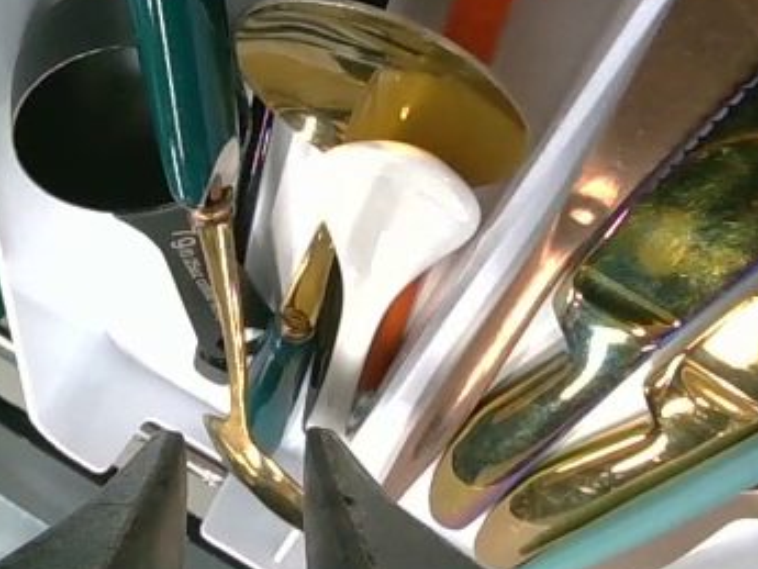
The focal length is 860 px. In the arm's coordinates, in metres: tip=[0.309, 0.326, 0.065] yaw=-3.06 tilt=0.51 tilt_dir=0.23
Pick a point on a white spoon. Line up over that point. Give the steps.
White spoon: at (394, 209)
Going straight down, the gripper lands at: (330, 307)
Offset right in the picture ~ 0.012 m
Offset up in the picture ~ 0.043 m
Picture right, in the arm's axes = (cos(yaw), sin(yaw)) = (cos(-3.06), sin(-3.06)) = (-0.997, -0.082)
Picture up, in the arm's axes = (-sin(yaw), cos(yaw)) = (0.082, -0.997)
Move = offset right * picture right + offset up * picture up = 0.012 * (-0.997, -0.082) + 0.043 * (0.082, -0.997) = (-0.008, -0.044) m
Goal = tip + move = (0.309, 0.326) + (-0.008, -0.044) = (0.301, 0.282) m
Length of the move = sqrt((-0.008)**2 + (-0.044)**2) = 0.045 m
Already lined up (within 0.02 m)? 0.045 >= 0.02, so no
